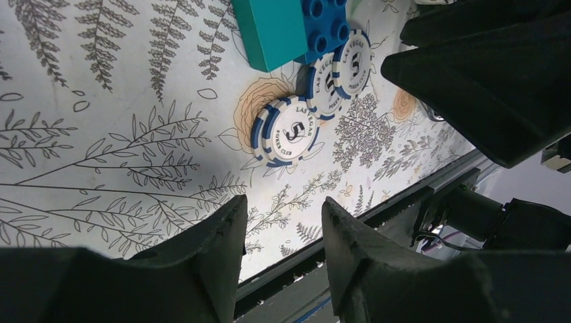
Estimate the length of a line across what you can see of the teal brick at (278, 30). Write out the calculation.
True size ≈ 2.8 cm
Edges: (242, 37), (304, 25)
Apparent size = √((304 − 242)² + (37 − 25)²) = 63 px
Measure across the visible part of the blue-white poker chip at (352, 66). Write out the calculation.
True size ≈ 3.8 cm
Edges: (352, 29), (352, 97)
Apparent size = 97 − 29 = 68 px
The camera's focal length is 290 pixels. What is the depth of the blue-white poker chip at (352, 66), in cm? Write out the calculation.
Depth = focal length × true size ÷ apparent size = 290 × 3.8 ÷ 68 = 16.2 cm
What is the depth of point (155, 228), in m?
0.134
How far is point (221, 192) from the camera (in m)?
0.151
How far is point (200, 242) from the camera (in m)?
0.085
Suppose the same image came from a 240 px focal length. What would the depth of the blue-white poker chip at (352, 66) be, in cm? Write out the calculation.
Depth = focal length × true size ÷ apparent size = 240 × 3.8 ÷ 68 = 13.4 cm
